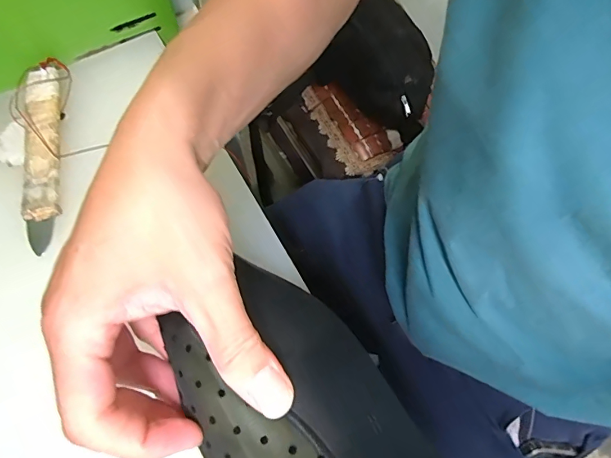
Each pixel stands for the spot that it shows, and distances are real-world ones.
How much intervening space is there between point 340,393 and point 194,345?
7.7cm

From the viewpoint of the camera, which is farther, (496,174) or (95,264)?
(496,174)

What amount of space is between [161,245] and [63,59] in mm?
293

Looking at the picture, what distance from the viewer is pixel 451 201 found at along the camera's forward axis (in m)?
0.259

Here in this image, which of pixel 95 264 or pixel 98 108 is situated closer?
pixel 95 264

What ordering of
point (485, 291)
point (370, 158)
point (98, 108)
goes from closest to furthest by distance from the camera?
point (485, 291), point (98, 108), point (370, 158)

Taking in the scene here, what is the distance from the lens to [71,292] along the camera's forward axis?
176mm

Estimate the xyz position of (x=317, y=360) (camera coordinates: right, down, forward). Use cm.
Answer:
(0.6, 7.0, 22.8)

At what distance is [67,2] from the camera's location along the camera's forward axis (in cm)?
33.8

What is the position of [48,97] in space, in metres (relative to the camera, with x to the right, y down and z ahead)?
(-0.209, -0.108, 0.349)

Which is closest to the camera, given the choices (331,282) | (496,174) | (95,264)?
(95,264)

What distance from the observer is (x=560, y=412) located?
36.0 cm

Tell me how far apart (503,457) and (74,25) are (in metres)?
0.544

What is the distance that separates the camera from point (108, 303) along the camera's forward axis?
0.587 ft

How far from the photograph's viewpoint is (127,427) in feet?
0.607

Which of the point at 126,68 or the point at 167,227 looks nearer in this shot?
the point at 167,227

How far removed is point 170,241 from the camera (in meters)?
0.181

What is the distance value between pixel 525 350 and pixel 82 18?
0.431 m

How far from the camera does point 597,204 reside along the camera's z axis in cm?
21.1

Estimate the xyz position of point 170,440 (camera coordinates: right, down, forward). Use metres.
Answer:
(-0.061, 0.096, 0.195)

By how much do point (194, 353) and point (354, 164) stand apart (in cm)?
45.3

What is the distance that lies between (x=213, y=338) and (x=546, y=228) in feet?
0.605

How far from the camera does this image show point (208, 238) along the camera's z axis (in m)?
0.188
